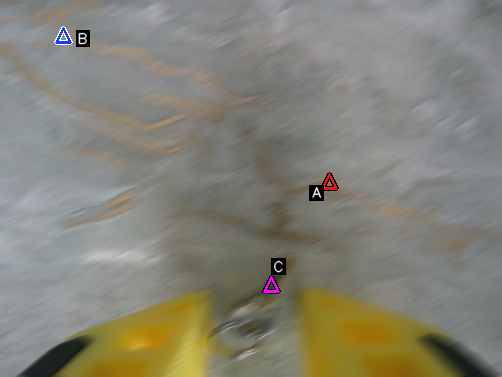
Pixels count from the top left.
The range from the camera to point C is nine centimetres.
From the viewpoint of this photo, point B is eight centimetres away.
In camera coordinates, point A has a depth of eight centimetres.
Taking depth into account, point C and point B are nine centimetres apart.
